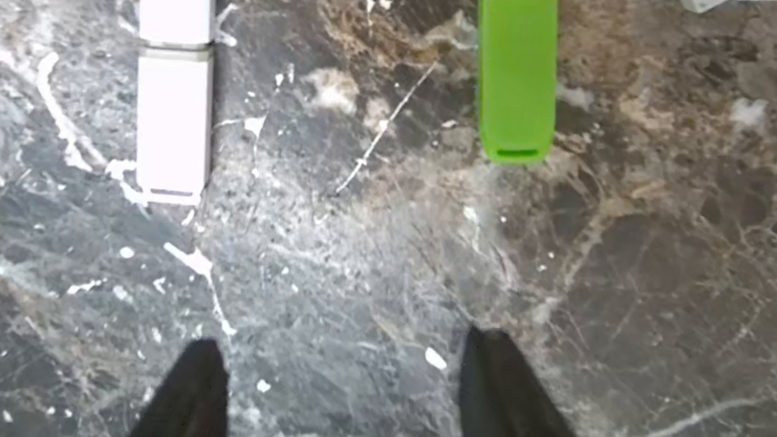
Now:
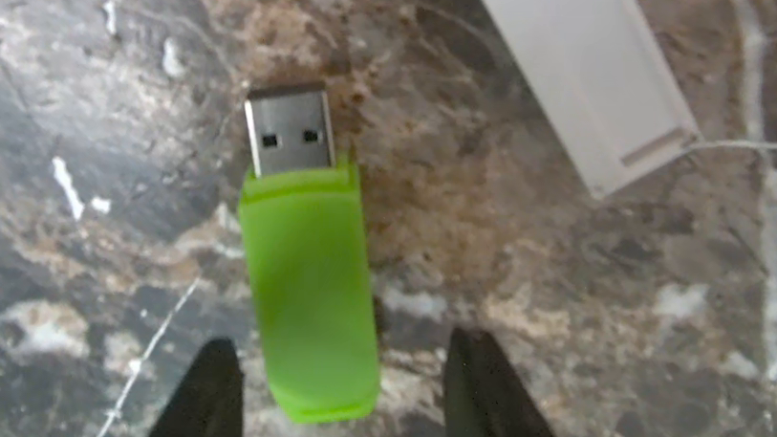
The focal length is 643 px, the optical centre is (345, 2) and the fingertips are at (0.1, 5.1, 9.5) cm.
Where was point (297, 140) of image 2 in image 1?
out of view
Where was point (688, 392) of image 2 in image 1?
[752, 186]
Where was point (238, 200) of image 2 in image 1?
[470, 8]
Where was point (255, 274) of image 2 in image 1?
[486, 46]
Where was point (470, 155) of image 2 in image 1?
out of view
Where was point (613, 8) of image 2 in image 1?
out of view
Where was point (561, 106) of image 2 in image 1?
out of view
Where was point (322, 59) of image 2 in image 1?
out of view
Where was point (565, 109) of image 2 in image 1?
out of view
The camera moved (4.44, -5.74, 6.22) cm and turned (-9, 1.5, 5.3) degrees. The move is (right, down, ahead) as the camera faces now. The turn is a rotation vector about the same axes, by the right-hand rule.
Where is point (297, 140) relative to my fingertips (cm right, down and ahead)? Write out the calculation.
Match in image 1: out of view, so can't triangulate
Estimated depth ≈ 9.4 cm
Right of the camera = (x − centre x) × depth / focal length = (297 − 345) × 9.4 / 643 = -0.7 cm
Down from the camera = (y − centre y) × depth / focal length = (140 − 2) × 9.4 / 643 = 2.0 cm
Offset = (right, down, depth) − fingertips = (-0.7, 2.0, 9.4) − (0.1, 5.1, 9.5) = (-0.8, -3.1, -0.1) cm
Between the fingers? no
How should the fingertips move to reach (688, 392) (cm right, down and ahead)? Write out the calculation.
Match in image 1: (752, 186)
Lens distortion: small
With the camera's turn undone = (752, 186) rotated by (9, -1.5, -5.3) degrees = (728, 43)
Disparity in y = 43 − 392 = -349 px
Pixels from centre = 43 − 2 = 41 px
Depth = (focal length × move down − pixels from centre × move ahead) / disparity = (643 × (-5.74) − 41 × 6.22) / (-349) = (-3690.82 − 255.02) / (-349) = -3945.84 / (-349) = 11.3 cm
Right of the camera ≈ 6.0 cm
Down from the camera ≈ 6.4 cm
Offset = (right, down, depth) − fingertips = (6.0, 6.4, 11.3) − (0.1, 5.1, 9.5) = (5.9, 1.3, 1.8) cm
Between the fingers? no
